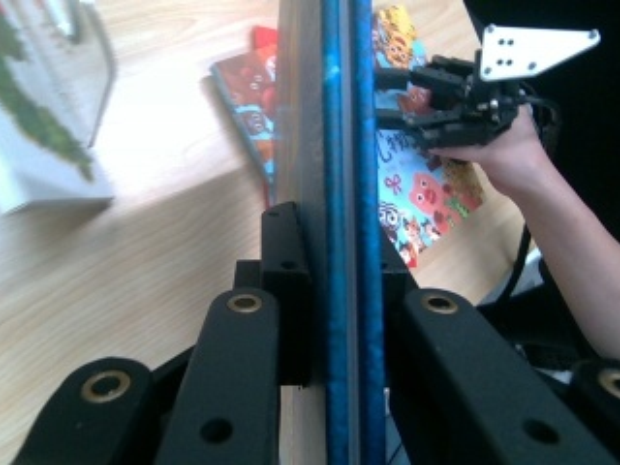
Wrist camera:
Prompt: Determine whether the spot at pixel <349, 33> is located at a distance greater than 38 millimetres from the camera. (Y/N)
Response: Y

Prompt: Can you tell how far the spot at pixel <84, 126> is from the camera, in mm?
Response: 318

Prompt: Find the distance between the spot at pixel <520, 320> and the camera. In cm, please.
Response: 59.0

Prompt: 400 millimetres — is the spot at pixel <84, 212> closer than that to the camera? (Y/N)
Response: Y

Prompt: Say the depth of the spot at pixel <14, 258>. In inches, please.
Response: 11.1

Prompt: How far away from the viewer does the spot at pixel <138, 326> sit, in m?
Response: 0.323

